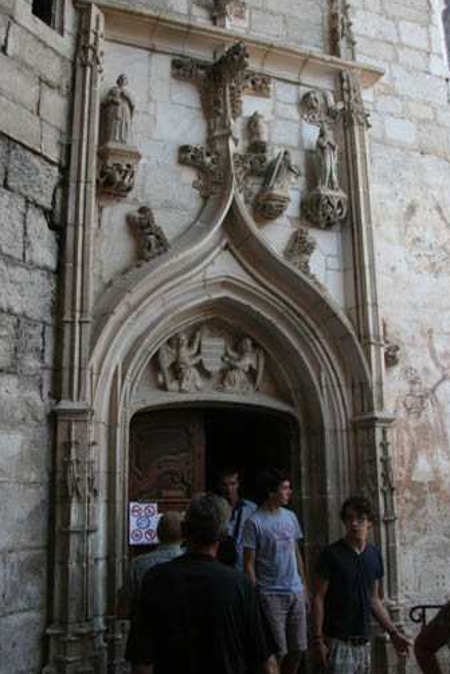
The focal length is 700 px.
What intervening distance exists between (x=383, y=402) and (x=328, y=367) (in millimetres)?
482

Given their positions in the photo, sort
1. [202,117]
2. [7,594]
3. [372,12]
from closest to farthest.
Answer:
[7,594]
[202,117]
[372,12]

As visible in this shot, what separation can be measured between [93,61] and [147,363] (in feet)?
7.17

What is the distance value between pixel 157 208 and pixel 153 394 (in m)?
1.35

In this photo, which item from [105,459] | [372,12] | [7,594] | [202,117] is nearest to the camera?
[7,594]

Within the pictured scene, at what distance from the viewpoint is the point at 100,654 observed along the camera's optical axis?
4125 millimetres

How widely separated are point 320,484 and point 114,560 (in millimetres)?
1668

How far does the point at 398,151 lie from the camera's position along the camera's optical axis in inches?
245

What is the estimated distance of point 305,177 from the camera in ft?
18.6

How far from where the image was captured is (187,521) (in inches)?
98.4

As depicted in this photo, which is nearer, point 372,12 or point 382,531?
point 382,531

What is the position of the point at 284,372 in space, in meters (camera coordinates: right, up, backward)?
(0.46, -0.28, -5.50)

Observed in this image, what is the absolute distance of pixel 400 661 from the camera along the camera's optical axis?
484cm

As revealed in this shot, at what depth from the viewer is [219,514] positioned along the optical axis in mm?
2505

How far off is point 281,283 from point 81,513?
2301mm

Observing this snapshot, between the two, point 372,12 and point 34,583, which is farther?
point 372,12

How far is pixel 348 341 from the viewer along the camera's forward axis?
538 cm

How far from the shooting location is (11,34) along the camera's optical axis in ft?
14.2

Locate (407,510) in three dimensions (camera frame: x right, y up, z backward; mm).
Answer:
(1409, -1341, -5495)

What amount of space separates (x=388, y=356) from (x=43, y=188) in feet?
9.71

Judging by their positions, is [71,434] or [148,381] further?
[148,381]

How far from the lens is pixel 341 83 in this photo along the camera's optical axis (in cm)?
590

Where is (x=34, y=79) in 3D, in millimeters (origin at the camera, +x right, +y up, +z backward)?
(-1252, 1688, -4493)
